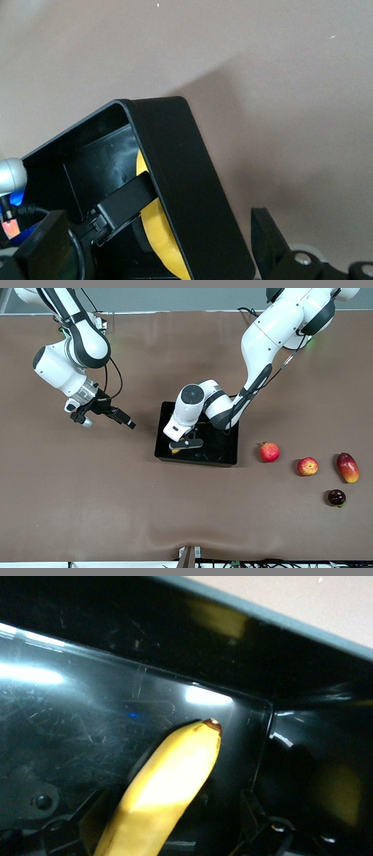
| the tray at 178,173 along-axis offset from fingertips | 140 millimetres |
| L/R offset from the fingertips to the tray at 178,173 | Right 10 millimetres |
